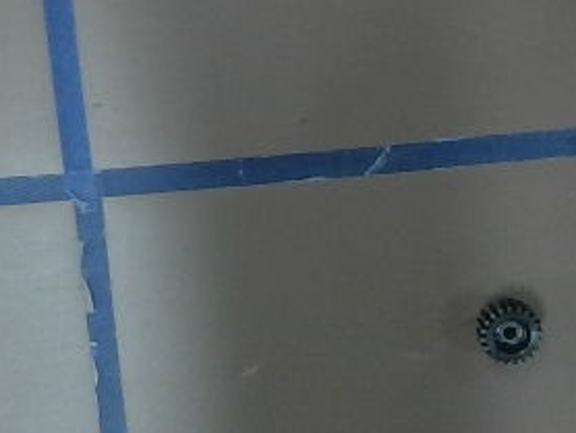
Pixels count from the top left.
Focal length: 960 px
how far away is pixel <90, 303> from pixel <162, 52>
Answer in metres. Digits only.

0.093

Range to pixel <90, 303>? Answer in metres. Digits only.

0.343

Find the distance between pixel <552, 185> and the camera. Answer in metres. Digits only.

0.337

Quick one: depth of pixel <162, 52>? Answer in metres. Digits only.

0.323

